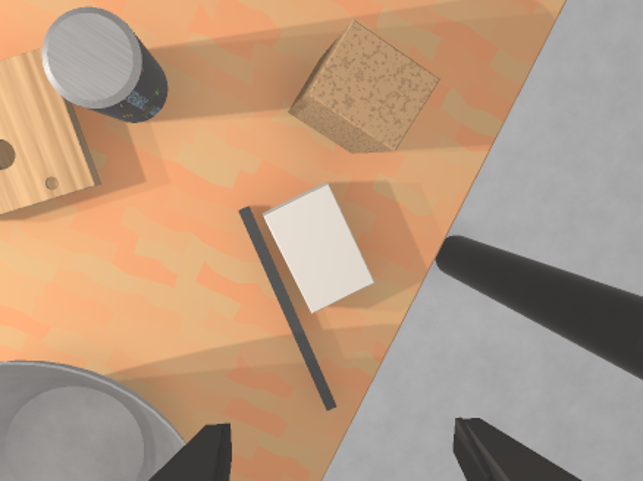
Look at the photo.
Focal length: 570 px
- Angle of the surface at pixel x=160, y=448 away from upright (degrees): 32
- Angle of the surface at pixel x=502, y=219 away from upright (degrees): 90
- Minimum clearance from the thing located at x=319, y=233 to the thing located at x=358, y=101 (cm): 3.1
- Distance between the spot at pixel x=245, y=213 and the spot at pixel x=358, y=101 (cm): 15.5
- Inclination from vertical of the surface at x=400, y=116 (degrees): 90
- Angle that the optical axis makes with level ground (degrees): 78
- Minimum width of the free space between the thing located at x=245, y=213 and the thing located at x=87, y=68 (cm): 9.6
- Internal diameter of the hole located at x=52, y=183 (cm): 1.0
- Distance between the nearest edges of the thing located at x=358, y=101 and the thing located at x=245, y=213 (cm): 7.9
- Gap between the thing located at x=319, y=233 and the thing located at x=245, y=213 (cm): 0.7
